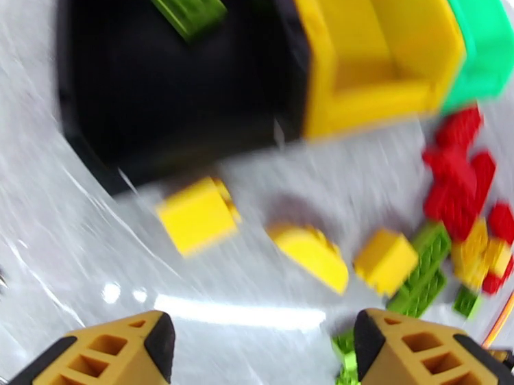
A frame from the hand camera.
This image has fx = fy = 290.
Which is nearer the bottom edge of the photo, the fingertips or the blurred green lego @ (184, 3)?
The fingertips.
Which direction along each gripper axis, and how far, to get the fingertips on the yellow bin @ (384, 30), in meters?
Right: 0.100 meters, up: 0.106 meters and forward: 0.183 meters.
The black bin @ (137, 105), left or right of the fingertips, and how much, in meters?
Left: 0.089 meters.
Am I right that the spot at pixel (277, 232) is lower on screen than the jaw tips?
No.
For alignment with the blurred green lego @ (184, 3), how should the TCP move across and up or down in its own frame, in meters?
Left: 0.056 meters and up: 0.119 meters.
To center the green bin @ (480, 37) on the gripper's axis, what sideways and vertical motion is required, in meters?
Right: 0.223 meters and up: 0.128 meters.
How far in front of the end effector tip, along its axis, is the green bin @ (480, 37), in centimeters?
~19.0 centimeters.
